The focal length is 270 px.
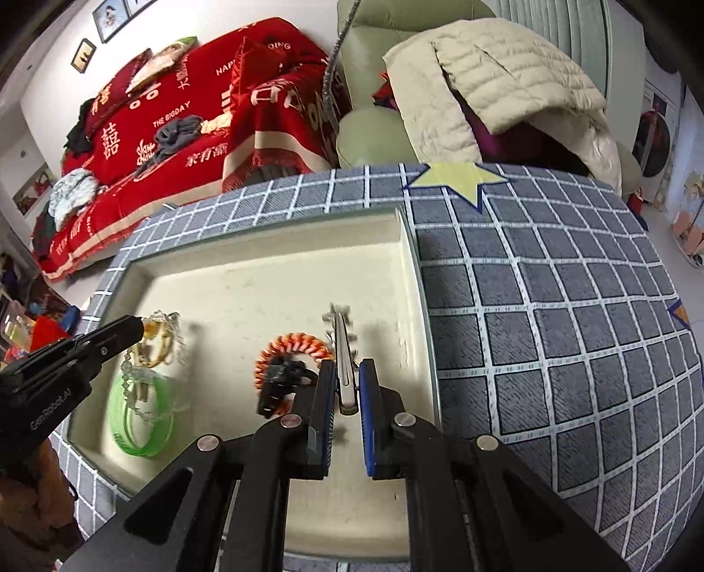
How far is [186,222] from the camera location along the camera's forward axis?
31.1 centimetres

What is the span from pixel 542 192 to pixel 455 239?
149 millimetres

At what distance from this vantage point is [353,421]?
0.462 feet

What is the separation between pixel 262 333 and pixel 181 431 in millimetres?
96

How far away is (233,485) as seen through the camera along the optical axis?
6.4cm

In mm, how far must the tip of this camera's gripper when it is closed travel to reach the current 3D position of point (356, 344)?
37

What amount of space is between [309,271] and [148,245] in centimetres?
27.7

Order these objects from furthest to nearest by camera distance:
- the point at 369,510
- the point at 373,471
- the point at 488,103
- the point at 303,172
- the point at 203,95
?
the point at 203,95 > the point at 303,172 > the point at 488,103 > the point at 369,510 > the point at 373,471

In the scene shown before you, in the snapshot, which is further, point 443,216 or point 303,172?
point 303,172

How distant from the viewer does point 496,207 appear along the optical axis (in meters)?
0.22

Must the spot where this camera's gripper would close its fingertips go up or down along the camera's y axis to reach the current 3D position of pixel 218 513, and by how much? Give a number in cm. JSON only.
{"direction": "down", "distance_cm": 2.0}

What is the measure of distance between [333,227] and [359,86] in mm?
850

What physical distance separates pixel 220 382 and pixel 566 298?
0.26 m

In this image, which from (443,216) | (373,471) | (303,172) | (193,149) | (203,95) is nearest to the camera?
(373,471)

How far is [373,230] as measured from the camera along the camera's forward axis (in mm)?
203

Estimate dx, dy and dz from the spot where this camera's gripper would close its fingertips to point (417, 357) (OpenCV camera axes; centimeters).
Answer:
(4.2, -0.3, 2.3)

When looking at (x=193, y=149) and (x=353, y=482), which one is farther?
(x=193, y=149)

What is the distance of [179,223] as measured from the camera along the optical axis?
315 millimetres

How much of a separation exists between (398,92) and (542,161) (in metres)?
0.35

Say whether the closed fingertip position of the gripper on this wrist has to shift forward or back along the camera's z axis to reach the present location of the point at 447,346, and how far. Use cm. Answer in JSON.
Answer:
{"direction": "forward", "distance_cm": 2.7}

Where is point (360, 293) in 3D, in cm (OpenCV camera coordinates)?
(1.1, -0.5, 19.1)

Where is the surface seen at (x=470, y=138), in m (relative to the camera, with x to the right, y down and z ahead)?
(0.221, -0.284, 0.377)

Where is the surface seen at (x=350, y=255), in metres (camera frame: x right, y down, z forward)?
(0.005, -0.036, 0.213)

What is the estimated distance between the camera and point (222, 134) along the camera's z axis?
847mm

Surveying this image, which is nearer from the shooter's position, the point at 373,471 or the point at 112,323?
the point at 373,471

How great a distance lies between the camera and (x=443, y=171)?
262 millimetres

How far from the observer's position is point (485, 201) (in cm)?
22.7
